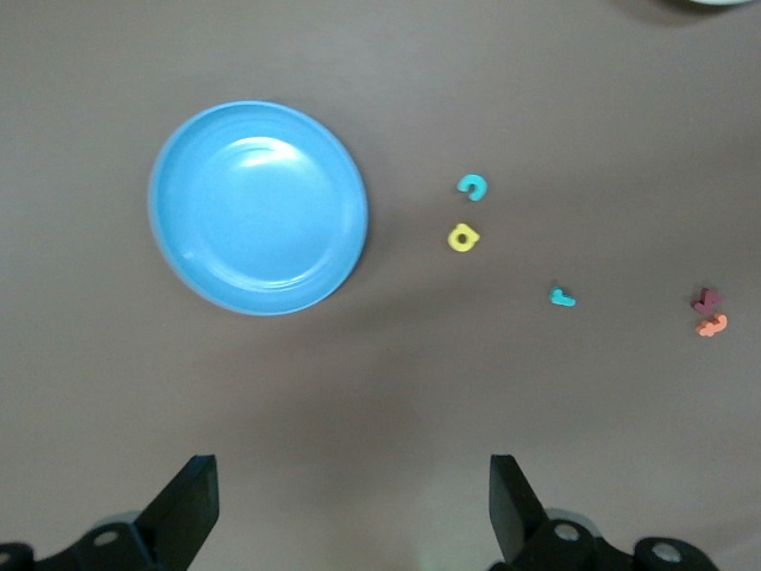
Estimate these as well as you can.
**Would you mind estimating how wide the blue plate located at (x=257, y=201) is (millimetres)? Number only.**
199

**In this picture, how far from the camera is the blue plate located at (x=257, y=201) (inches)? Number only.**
17.4

